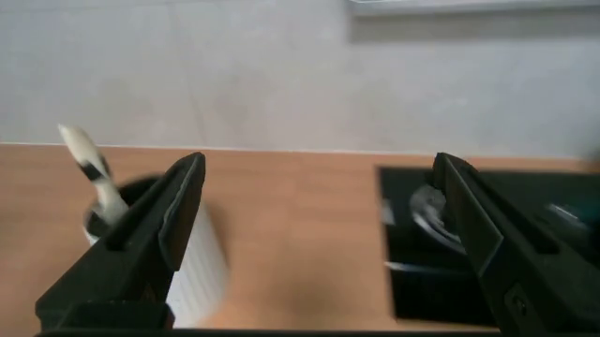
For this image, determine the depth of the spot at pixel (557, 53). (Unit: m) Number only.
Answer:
0.665
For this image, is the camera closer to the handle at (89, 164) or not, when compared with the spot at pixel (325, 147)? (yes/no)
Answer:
yes
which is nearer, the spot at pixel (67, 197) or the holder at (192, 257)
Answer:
holder at (192, 257)
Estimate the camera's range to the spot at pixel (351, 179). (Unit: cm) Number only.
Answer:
76.4
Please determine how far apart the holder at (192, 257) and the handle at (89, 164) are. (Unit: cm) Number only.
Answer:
17.8
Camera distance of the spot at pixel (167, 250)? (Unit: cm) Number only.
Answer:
8.5
